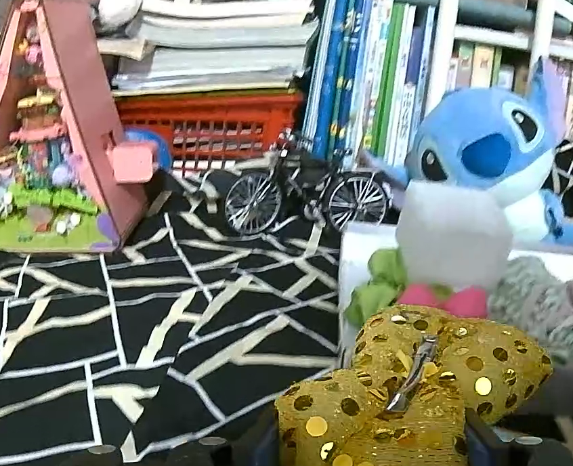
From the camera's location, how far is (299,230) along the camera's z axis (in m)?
0.515

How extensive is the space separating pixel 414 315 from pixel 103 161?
355mm

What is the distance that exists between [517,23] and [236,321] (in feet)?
1.483

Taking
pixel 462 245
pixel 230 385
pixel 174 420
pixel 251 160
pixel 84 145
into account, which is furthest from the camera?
pixel 251 160

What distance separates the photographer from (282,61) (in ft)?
1.630

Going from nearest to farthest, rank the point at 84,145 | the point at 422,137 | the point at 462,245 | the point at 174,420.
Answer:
the point at 174,420
the point at 462,245
the point at 84,145
the point at 422,137

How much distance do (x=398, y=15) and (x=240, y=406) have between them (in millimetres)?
450

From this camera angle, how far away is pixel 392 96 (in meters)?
0.542

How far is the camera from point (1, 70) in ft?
1.267

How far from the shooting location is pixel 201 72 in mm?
505

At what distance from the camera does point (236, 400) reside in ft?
0.823

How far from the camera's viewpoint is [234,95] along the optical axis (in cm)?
50.8

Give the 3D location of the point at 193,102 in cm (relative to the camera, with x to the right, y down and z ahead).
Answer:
(-10.0, -13.7, 51.4)

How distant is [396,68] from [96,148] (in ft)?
1.065

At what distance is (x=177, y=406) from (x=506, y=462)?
19.0 centimetres

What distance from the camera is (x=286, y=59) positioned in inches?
19.56

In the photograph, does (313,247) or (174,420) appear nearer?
(174,420)

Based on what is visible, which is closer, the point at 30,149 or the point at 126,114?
the point at 30,149

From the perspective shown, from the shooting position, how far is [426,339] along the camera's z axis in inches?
6.47

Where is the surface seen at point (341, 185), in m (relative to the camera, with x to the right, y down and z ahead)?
(0.055, -0.049, 0.513)

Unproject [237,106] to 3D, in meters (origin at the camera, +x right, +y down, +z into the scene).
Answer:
(-0.054, -0.133, 0.518)

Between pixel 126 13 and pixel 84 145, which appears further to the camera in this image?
pixel 126 13

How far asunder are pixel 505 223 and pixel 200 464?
10.11 inches
